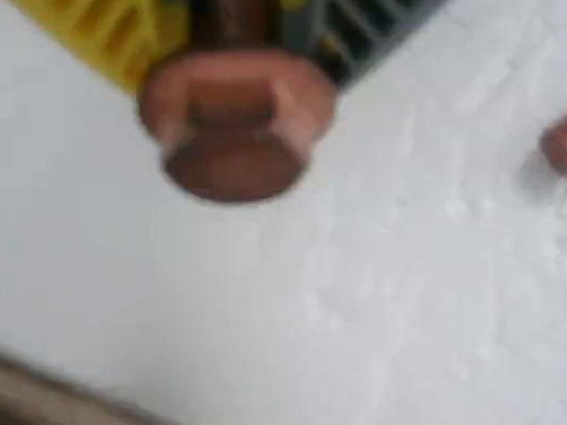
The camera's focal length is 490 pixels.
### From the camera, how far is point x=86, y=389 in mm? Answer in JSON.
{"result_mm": 187}

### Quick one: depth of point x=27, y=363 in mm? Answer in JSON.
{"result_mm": 184}

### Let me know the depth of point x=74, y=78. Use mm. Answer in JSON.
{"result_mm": 187}

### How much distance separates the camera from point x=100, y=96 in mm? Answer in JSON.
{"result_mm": 189}

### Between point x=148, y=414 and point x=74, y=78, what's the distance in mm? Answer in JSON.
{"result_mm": 134}

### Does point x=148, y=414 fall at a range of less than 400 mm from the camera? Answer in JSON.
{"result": true}

